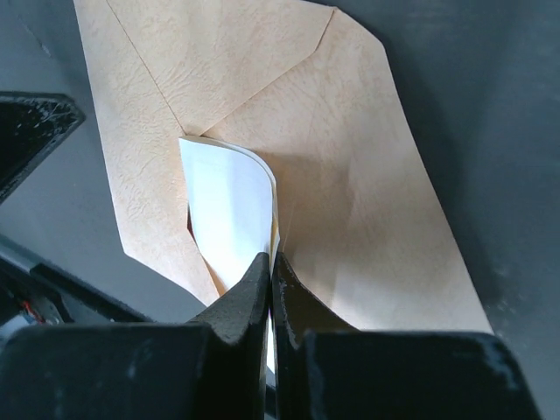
- Guess how far the surface at column 419, row 145 is from the lens. Reply in plain English.
- Approximately 10.1 cm.
- Guess how far the surface at column 129, row 167 is from the lens. Reply in plain English.
- Approximately 17.5 cm.
- Guess how far the surface at column 506, row 43 is from the lens. Reply in plain English.
- Approximately 7.9 cm.
- Guess how far the surface at column 83, row 137 is from the lens. Reply in plain English.
- Approximately 18.5 cm.
- Guess how far the surface at column 501, row 186 is from the lens. Reply in plain English.
- Approximately 9.5 cm.
